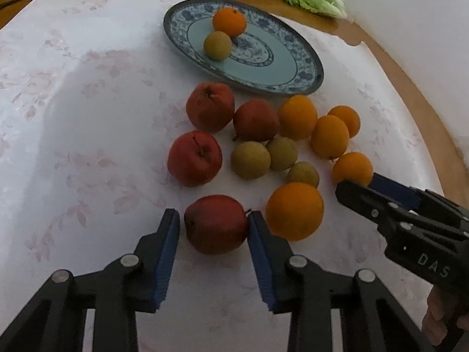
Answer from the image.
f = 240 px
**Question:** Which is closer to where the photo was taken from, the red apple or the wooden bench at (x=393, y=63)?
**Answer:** red apple

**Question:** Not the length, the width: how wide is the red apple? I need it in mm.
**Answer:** 30

